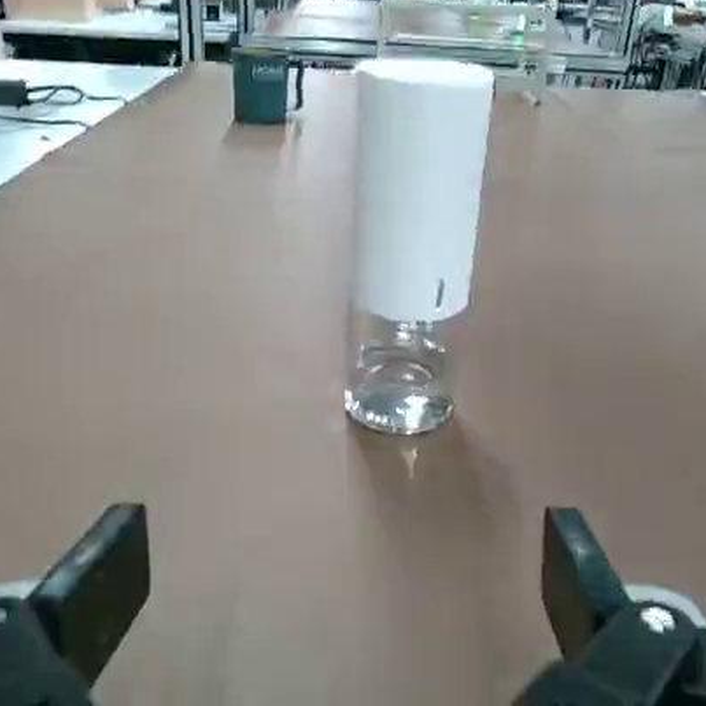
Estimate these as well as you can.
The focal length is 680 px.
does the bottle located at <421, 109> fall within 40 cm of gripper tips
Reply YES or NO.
YES
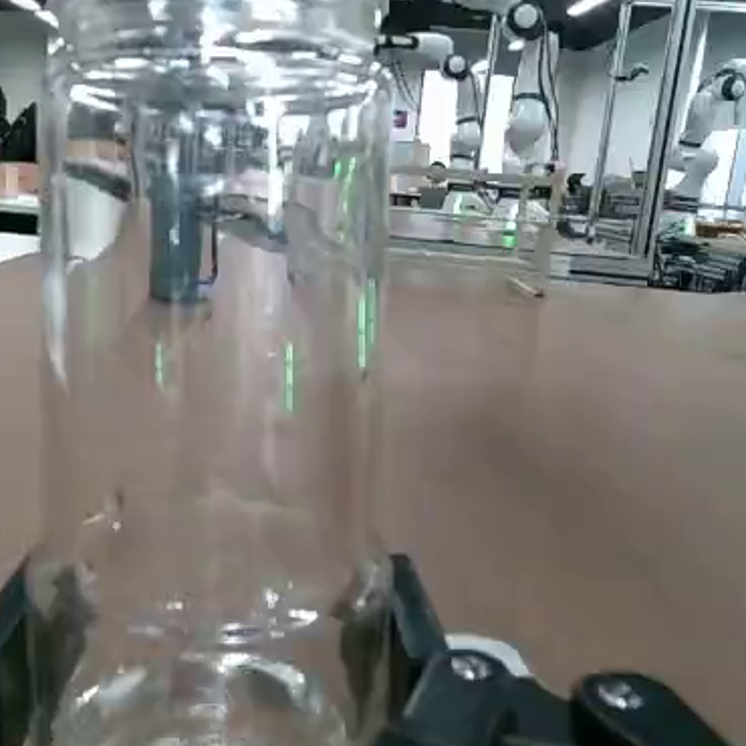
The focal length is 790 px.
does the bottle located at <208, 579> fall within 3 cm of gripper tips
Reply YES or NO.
NO
